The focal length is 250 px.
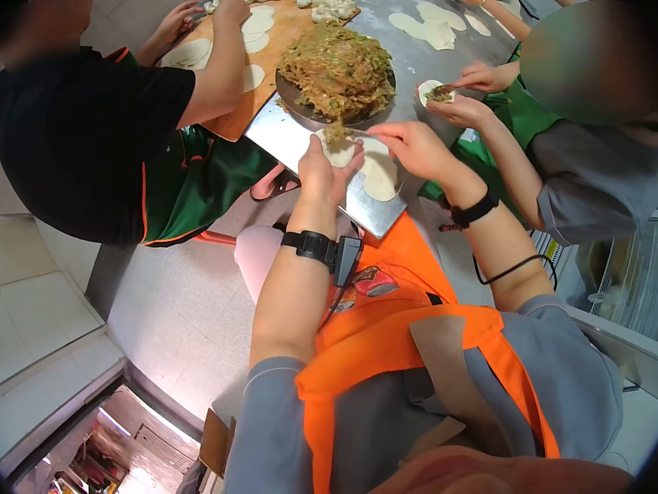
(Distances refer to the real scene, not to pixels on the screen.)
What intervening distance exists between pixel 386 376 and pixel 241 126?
1.549 ft

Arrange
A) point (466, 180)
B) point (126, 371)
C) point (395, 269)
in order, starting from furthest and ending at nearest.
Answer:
point (126, 371) > point (395, 269) > point (466, 180)

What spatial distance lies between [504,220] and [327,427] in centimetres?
31.6

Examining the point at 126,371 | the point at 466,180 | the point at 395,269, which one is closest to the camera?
the point at 466,180

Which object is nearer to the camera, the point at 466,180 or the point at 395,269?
the point at 466,180

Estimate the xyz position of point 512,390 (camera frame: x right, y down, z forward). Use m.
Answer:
(0.167, 0.126, 0.153)

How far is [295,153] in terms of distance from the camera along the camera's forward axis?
0.455 m

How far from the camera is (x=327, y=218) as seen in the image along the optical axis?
35.4 cm

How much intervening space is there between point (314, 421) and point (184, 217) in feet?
1.466

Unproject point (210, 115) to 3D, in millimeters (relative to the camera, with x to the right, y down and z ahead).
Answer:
(-181, -207, 322)

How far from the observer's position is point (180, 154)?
42.2 cm

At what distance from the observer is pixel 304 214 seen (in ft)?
1.140

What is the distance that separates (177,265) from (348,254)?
1.040 metres

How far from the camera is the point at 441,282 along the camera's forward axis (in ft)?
1.689

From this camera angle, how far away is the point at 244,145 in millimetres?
490

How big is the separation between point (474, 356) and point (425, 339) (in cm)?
5.8

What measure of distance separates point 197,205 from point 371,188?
34.7cm

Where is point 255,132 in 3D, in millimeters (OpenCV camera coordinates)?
(-140, -225, 441)

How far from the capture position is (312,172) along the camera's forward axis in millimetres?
354

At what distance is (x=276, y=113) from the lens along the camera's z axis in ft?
1.441

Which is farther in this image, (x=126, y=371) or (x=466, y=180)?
(x=126, y=371)

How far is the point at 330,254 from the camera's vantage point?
0.350m
